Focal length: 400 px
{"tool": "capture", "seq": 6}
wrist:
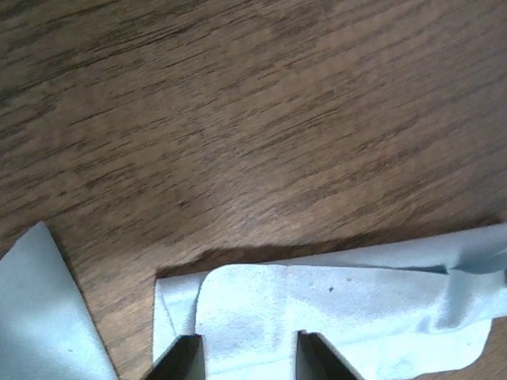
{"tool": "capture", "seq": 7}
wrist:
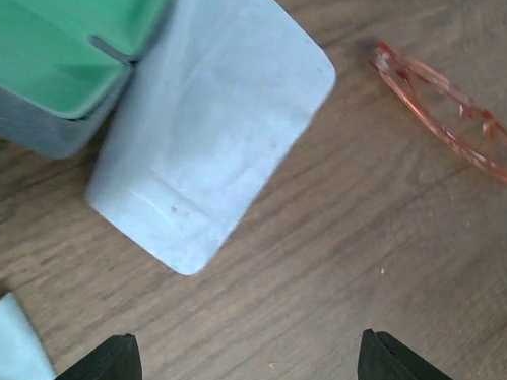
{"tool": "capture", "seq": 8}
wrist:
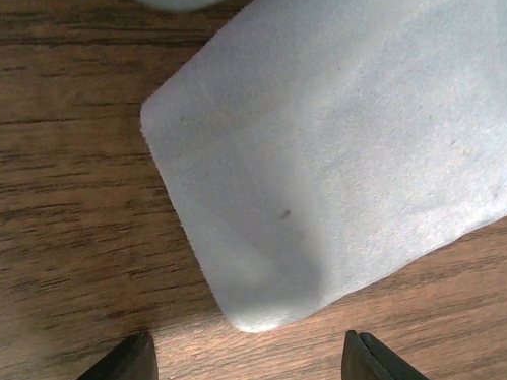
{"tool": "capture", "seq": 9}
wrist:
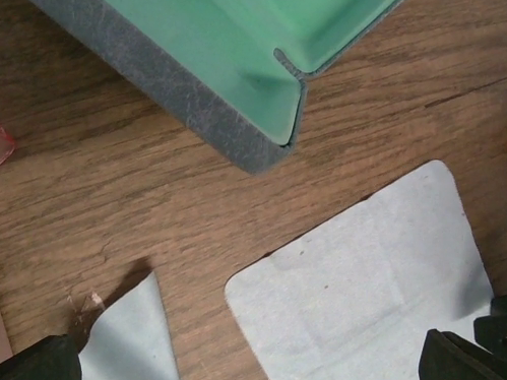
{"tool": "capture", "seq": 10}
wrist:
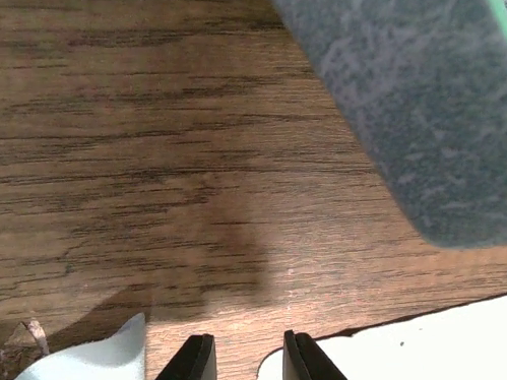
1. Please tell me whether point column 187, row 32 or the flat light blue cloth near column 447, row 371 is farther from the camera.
the flat light blue cloth near column 447, row 371
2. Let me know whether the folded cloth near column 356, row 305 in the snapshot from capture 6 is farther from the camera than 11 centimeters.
yes
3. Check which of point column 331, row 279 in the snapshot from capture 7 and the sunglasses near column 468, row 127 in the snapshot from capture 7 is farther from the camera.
the sunglasses near column 468, row 127 in the snapshot from capture 7
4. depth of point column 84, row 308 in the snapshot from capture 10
approximately 10.0 centimeters
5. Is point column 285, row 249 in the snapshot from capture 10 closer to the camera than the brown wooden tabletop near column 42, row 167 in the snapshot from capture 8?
no
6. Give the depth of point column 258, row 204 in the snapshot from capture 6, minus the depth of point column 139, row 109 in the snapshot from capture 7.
-5.2 centimeters
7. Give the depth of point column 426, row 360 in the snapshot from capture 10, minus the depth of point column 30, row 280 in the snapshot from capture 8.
3.8 centimeters
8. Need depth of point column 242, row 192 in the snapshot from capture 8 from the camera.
approximately 9.0 centimeters
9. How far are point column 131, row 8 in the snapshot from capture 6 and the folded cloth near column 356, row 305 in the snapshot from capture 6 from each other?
approximately 11.7 centimeters
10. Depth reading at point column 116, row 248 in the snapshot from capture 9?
approximately 17.6 centimeters
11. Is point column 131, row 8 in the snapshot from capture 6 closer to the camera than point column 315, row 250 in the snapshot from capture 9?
yes
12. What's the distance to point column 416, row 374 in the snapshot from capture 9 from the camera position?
approximately 23.0 centimeters
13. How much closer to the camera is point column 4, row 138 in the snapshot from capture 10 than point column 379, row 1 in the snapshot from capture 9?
6.7 centimeters
